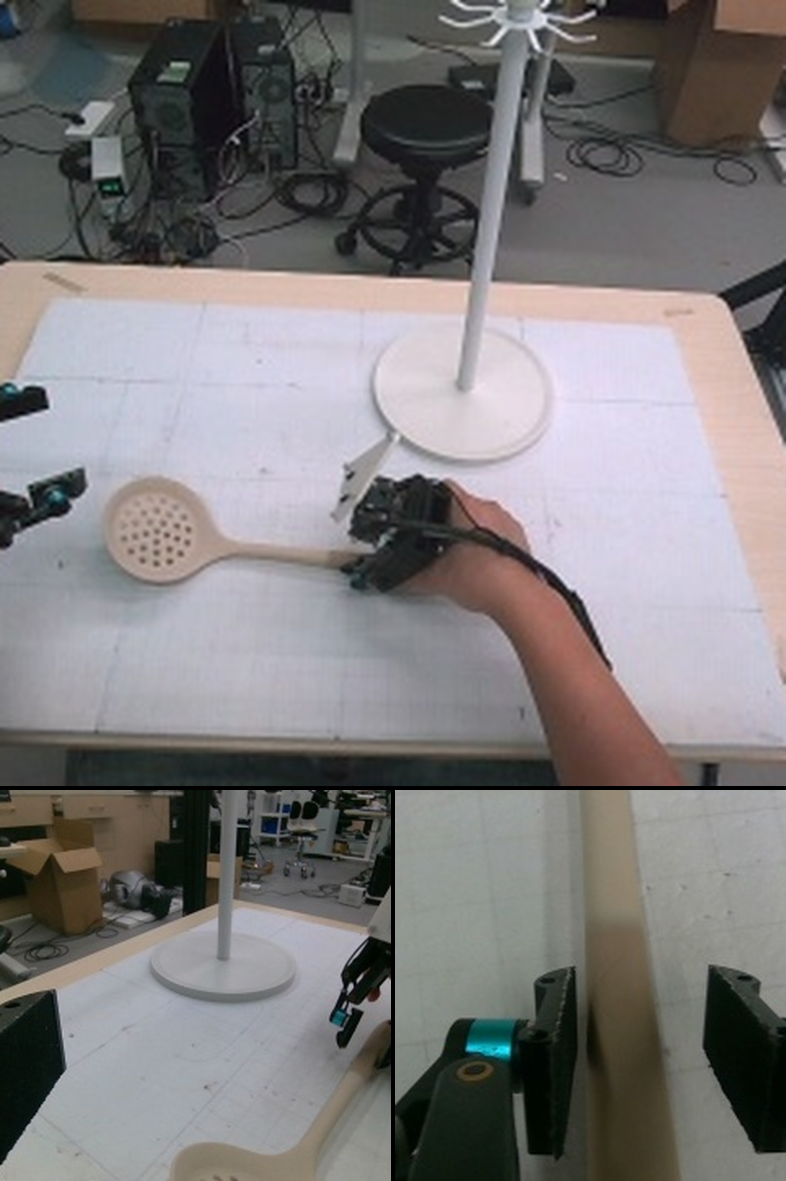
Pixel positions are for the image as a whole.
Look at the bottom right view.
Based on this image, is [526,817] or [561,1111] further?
[526,817]

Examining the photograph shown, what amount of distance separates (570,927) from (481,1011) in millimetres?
36

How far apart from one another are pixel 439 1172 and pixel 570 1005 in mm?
46

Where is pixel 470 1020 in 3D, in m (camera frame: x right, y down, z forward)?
(-0.023, 0.007, 0.079)

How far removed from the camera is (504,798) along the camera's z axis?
132 millimetres

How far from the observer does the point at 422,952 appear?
0.12 meters

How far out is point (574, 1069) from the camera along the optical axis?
0.295 feet

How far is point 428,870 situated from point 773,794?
11.5 centimetres

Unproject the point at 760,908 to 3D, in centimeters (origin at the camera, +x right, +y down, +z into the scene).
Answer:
(5.3, -2.4, 12.7)

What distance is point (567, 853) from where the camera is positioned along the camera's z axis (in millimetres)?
129

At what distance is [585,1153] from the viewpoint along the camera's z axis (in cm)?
11.3

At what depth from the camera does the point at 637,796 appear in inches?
5.26

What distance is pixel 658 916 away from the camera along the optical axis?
0.414 feet

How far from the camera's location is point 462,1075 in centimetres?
6.6

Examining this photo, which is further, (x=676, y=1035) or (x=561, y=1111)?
(x=676, y=1035)

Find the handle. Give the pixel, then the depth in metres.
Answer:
(616, 901), 0.116 metres
